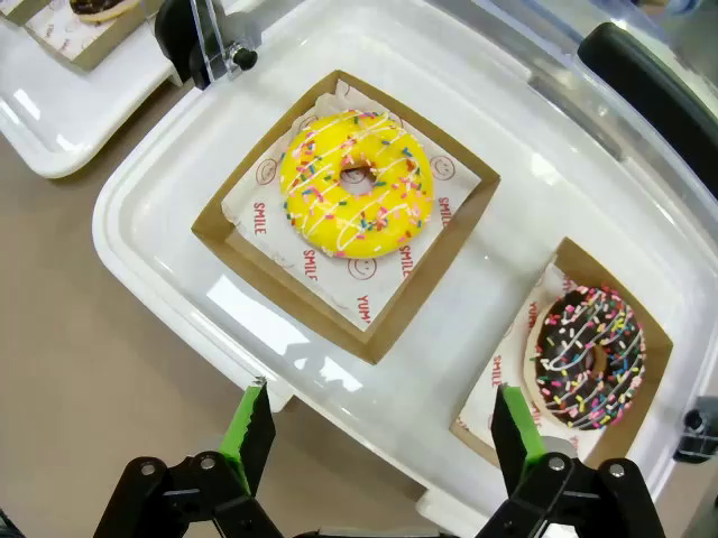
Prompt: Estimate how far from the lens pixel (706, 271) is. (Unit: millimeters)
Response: roughly 283mm

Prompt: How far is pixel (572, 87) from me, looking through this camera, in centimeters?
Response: roughly 28.6cm

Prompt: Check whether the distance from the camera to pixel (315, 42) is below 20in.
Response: yes

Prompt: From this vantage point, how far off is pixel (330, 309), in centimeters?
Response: roughly 24.1cm

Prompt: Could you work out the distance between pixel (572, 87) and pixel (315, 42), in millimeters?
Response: roughly 216mm

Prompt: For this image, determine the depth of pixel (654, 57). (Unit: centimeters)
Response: roughly 6.7cm

